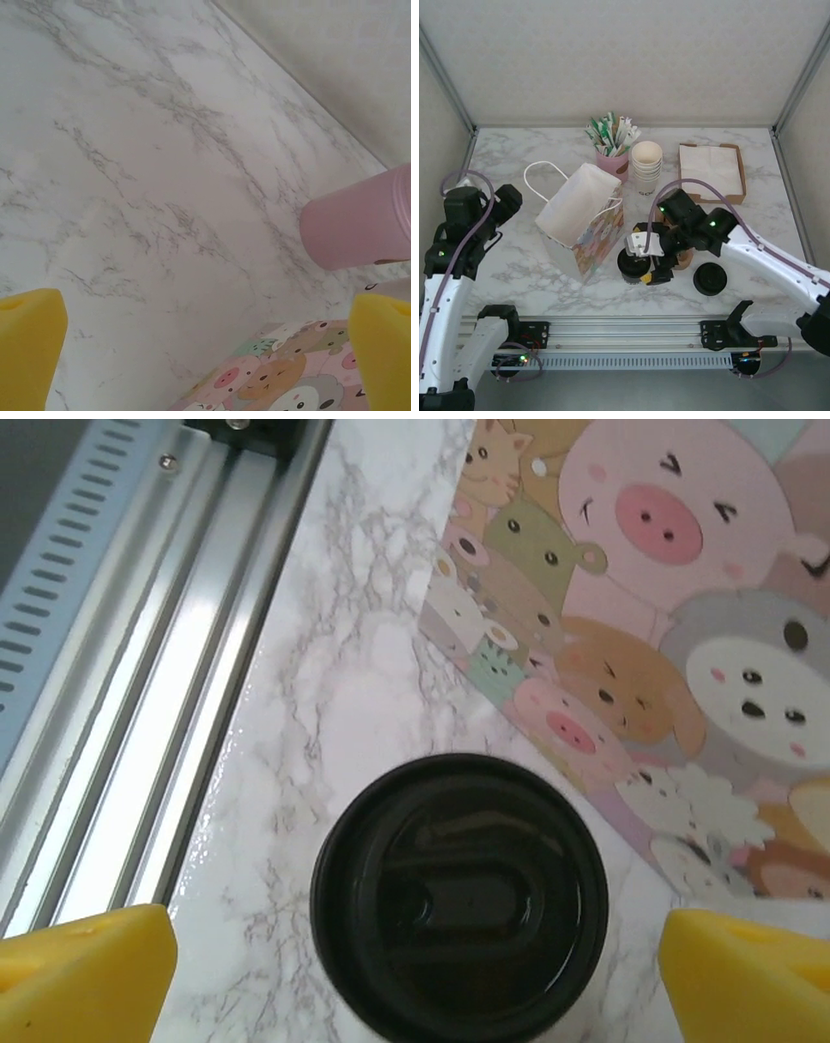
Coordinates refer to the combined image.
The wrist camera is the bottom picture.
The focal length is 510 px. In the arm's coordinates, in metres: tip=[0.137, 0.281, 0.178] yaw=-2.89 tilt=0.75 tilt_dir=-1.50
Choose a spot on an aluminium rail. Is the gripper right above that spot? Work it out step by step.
Aluminium rail: pixel (156, 614)
Going straight down, the gripper lands at: (391, 914)
Error right in the picture ≈ -0.118 m
Error up in the picture ≈ 0.149 m
Picture right, in the arm's axes = (cos(yaw), sin(yaw)) = (cos(-2.89), sin(-2.89)) = (-0.969, -0.249)
Picture up, in the arm's axes = (-sin(yaw), cos(yaw)) = (0.249, -0.969)
Move = error right · picture right + error up · picture up = -0.118 · (-0.969, -0.249) + 0.149 · (0.249, -0.969) = (0.151, -0.115) m
Target = tip + move = (0.137, 0.281) + (0.151, -0.115) = (0.288, 0.166) m
Length of the move = √(0.151² + (-0.115)²) = 0.190 m
Lined up (within 0.02 m)? 0.190 ≥ 0.02, so no
